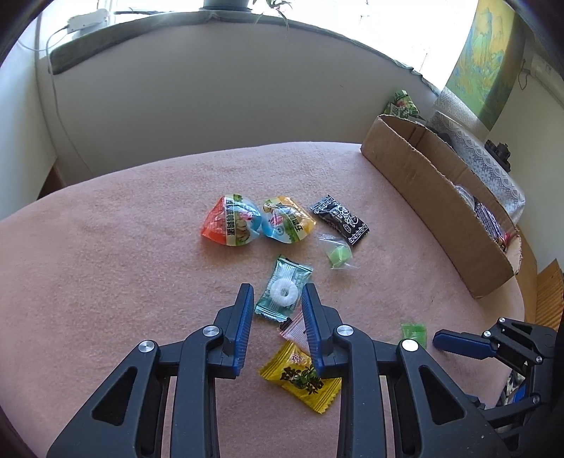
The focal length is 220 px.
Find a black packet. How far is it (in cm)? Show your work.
Pixel: (328, 209)
Opposite edges: (319, 200), (361, 237)
Span in pixels = √((361 - 319)² + (237 - 200)²) = 56 px
Real span ≈ 5.0 cm
Distance = focal length × real span / span in pixels = 220 × 5.0 / 56 = 19.6 cm
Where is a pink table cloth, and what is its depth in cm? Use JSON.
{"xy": [108, 264], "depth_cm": 12.0}
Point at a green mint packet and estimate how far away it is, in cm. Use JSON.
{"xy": [298, 274], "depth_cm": 14.5}
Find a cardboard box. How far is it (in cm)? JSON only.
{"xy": [416, 161], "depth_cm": 19.3}
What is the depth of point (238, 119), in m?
0.56
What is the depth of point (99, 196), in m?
0.15
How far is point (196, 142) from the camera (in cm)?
55.8
